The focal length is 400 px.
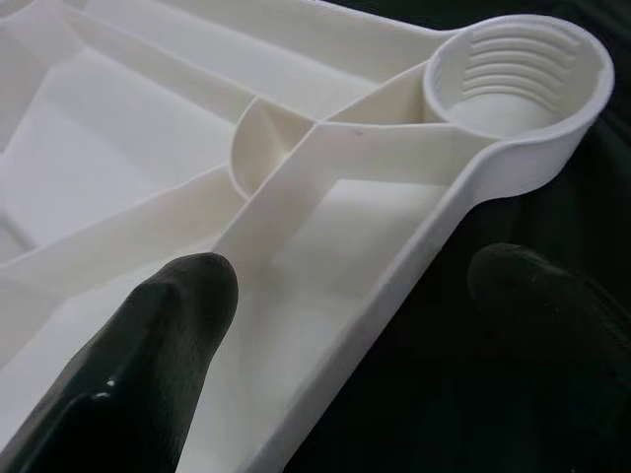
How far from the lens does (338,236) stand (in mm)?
147

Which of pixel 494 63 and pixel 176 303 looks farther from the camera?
pixel 494 63

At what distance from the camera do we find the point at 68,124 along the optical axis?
0.231 metres

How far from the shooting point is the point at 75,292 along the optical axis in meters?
0.164

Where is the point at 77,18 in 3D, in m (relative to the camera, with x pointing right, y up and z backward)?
(-0.151, 0.136, -0.251)

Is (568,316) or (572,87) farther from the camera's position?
(572,87)

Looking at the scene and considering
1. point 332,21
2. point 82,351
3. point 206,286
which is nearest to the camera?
point 82,351

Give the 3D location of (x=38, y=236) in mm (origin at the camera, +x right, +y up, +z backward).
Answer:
(-128, -1, -184)

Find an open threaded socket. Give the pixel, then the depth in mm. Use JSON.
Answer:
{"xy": [518, 74], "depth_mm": 148}

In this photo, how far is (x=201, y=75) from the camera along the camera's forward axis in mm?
193

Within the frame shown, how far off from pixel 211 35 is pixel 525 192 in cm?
19.1

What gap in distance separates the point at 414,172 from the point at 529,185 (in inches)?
1.48

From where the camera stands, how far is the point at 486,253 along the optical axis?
3.86 inches

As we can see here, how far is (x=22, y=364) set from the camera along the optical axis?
15.6 cm

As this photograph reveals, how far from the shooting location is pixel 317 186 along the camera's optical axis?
148 mm

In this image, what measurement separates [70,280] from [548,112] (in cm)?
19.4

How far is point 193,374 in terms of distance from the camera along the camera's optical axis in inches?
2.89

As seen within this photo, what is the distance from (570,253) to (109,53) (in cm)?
26.7
